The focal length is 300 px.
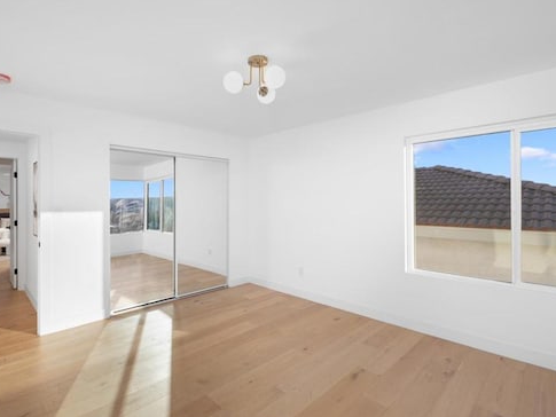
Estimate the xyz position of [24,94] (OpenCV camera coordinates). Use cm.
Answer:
(-259, -116, 292)

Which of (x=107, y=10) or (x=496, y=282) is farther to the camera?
(x=496, y=282)

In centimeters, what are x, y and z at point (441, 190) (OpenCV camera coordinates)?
(178, -19, 344)

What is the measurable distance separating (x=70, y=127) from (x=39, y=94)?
405mm

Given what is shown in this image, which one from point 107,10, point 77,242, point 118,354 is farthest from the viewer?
point 77,242

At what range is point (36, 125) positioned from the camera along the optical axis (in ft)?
9.76

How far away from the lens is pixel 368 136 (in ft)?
12.3

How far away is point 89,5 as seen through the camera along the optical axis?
1.68 metres

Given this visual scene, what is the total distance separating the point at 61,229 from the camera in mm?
3125

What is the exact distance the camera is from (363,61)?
97.8 inches

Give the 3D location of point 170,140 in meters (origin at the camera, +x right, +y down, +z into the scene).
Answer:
(-1.51, -0.94, 4.09)

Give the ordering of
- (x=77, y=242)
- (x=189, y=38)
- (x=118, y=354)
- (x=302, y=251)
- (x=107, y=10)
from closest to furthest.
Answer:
1. (x=107, y=10)
2. (x=189, y=38)
3. (x=118, y=354)
4. (x=77, y=242)
5. (x=302, y=251)

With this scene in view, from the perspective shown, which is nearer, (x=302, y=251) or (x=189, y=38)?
(x=189, y=38)

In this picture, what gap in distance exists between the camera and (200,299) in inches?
167

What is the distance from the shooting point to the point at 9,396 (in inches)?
78.4

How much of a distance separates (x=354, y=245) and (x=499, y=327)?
157cm

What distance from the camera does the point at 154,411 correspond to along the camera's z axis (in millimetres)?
1923

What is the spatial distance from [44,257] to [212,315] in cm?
196

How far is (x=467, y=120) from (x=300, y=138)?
2.06 m

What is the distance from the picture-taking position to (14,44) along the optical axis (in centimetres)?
205

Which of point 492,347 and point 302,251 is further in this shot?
point 302,251

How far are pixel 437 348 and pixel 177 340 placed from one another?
100 inches

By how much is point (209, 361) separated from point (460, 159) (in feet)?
10.5
